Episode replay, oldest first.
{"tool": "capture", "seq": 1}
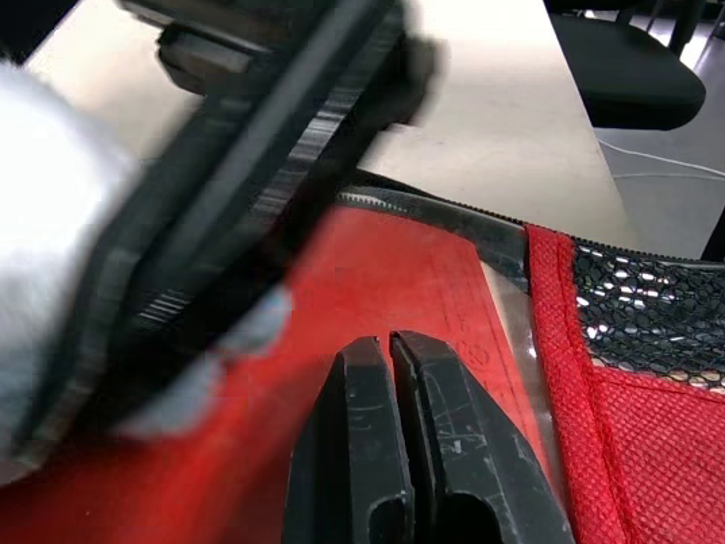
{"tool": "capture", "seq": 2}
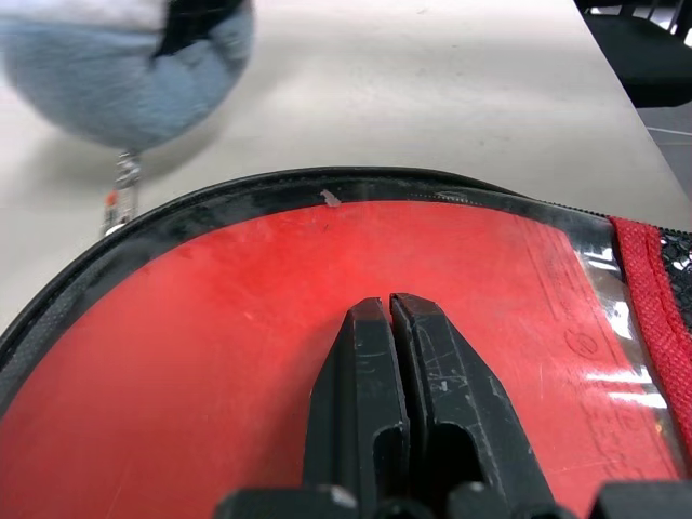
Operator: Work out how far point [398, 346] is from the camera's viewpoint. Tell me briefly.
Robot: 3.2 inches or so.
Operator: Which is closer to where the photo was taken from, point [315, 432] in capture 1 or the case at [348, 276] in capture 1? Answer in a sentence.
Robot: The nearer one is point [315, 432] in capture 1.
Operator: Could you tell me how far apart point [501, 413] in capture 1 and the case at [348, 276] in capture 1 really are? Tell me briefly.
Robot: Roughly 2.4 inches in a straight line.
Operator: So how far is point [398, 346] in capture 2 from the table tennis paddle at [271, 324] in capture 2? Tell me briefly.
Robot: Best guess: 1.5 inches.
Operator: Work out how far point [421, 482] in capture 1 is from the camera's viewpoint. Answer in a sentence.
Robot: It's roughly 2.5 inches from the lens.
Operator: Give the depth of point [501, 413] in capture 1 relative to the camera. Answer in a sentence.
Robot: Point [501, 413] in capture 1 sits about 2.8 inches away.
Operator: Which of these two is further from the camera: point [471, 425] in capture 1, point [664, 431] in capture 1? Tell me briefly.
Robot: Point [664, 431] in capture 1, by depth.
